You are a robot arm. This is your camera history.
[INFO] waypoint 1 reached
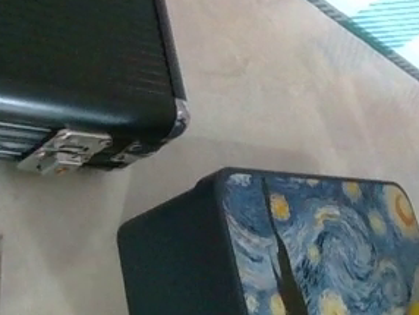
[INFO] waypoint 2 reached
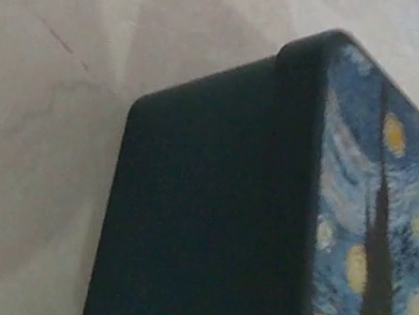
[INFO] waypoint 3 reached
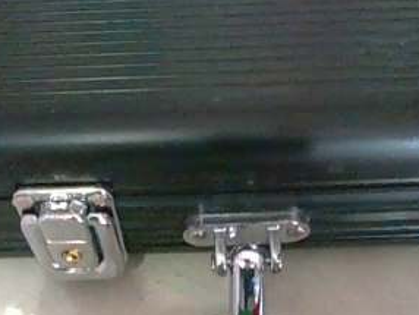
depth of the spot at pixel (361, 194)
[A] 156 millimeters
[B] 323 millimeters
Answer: [A]
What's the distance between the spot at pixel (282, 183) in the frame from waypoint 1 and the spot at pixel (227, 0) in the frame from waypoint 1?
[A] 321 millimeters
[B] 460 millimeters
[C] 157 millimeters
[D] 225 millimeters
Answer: [D]
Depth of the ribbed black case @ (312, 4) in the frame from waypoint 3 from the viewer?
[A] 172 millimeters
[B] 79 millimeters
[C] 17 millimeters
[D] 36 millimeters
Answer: [A]
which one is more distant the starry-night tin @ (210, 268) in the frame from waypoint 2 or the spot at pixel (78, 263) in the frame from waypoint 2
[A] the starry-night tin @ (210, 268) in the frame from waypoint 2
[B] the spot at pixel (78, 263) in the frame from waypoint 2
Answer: [B]
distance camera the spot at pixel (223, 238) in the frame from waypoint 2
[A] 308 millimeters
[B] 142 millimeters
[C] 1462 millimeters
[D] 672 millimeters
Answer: [B]
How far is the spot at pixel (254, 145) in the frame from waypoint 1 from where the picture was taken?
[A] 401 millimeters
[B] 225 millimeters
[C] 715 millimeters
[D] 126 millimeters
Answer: [A]
